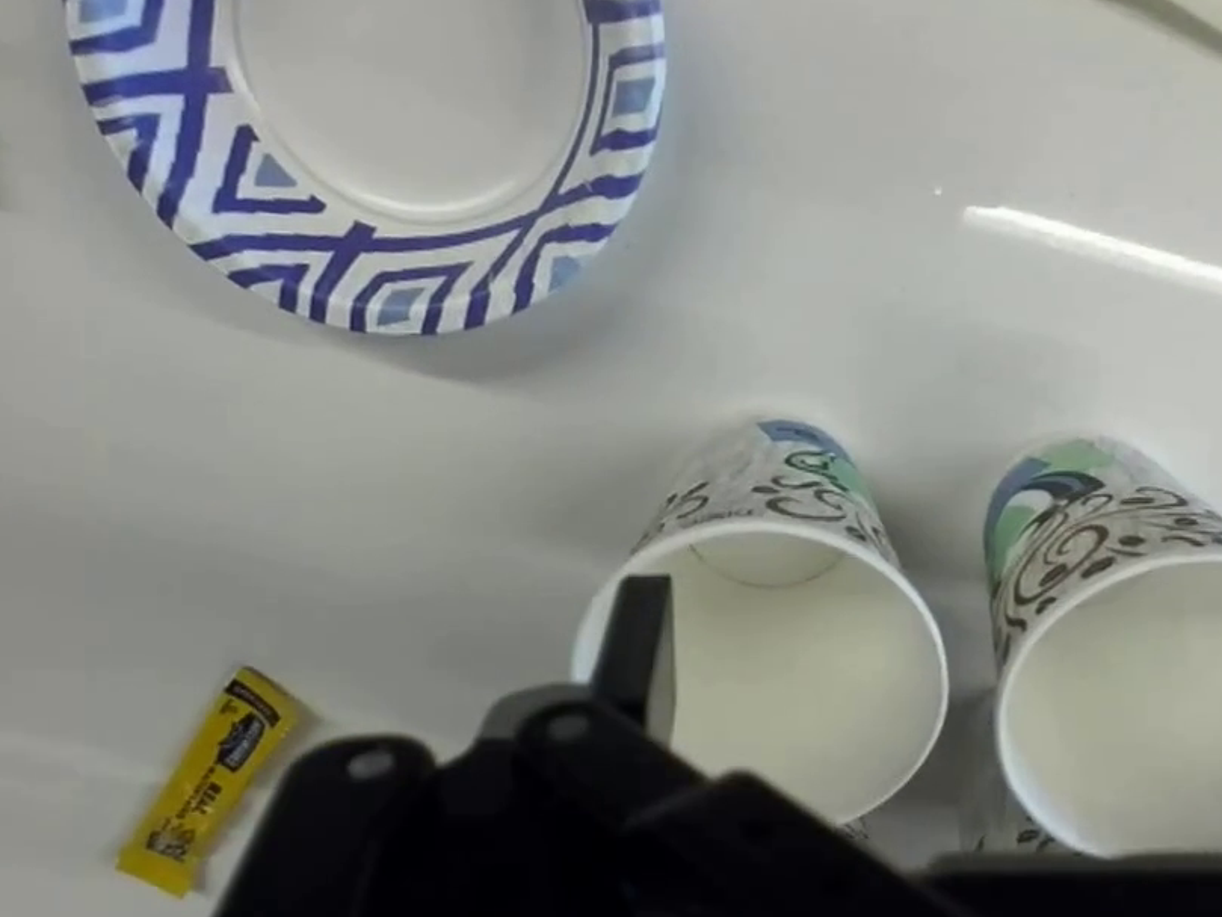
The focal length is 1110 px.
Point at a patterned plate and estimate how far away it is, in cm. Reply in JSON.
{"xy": [398, 275], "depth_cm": 31.3}
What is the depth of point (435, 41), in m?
0.309
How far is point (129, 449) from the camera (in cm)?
36.3
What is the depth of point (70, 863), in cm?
43.3
